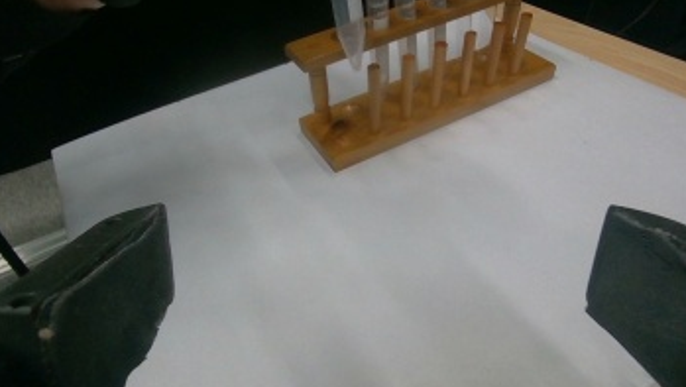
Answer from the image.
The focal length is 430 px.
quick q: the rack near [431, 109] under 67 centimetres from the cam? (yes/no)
yes
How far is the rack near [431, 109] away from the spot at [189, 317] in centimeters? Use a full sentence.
The rack near [431, 109] and the spot at [189, 317] sit about 25.1 centimetres from each other.
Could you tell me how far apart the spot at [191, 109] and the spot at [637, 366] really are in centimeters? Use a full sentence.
The spot at [191, 109] and the spot at [637, 366] are 41.2 centimetres apart.
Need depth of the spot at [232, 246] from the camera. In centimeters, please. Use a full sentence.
The camera is separated from the spot at [232, 246] by 30.1 centimetres.
